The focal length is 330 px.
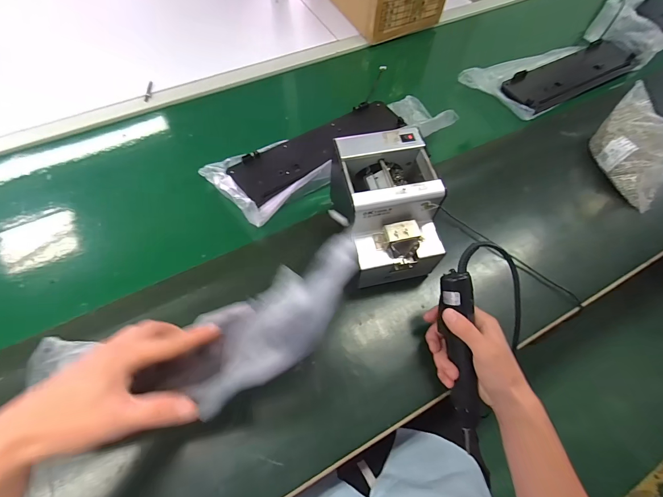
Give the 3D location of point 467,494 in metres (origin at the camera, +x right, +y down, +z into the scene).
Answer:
(0.201, 0.363, 0.490)

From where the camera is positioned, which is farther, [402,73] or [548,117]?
[402,73]

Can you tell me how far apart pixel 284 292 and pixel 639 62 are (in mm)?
1026

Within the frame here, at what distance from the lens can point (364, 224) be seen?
46.1cm

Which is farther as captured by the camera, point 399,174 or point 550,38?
point 550,38

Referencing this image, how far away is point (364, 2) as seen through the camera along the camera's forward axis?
0.763 m

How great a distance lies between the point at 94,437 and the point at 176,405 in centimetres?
6.1

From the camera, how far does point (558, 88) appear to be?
742mm

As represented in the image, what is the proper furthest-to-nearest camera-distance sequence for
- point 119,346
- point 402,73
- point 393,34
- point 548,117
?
point 402,73 > point 393,34 > point 548,117 > point 119,346

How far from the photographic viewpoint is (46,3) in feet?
3.206

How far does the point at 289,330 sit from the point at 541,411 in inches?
12.52

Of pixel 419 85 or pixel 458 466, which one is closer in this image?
pixel 458 466

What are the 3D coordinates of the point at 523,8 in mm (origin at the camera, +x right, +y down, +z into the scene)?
(950, -1190, 1641)

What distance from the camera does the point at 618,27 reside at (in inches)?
30.30

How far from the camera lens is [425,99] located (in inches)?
40.15

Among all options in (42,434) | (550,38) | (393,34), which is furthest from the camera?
(550,38)

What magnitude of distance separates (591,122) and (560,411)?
1421 mm

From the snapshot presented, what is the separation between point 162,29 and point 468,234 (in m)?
1.257

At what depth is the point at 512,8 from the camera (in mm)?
1692

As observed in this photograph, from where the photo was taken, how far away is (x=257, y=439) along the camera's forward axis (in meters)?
0.422

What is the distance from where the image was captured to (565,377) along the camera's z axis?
1.465 m

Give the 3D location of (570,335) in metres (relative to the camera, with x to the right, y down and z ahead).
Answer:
(1.000, 0.364, 1.389)

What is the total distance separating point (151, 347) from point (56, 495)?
0.250 m
